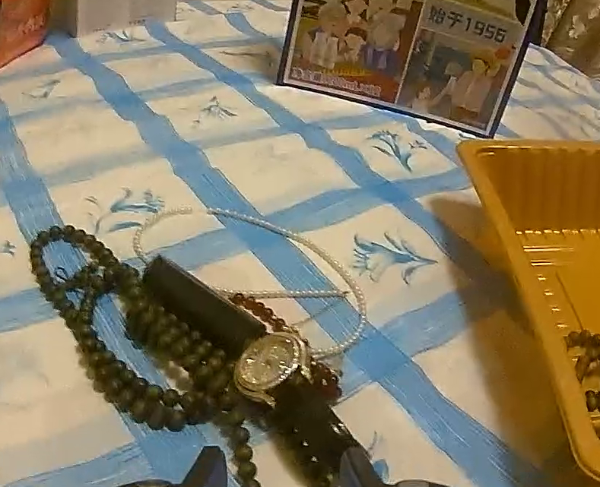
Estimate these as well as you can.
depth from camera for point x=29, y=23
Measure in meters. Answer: 0.541 meters.
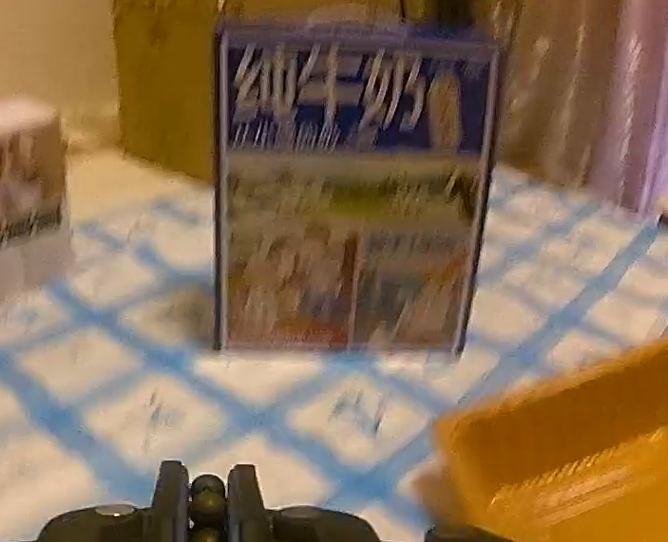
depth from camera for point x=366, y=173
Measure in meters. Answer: 0.564 meters.
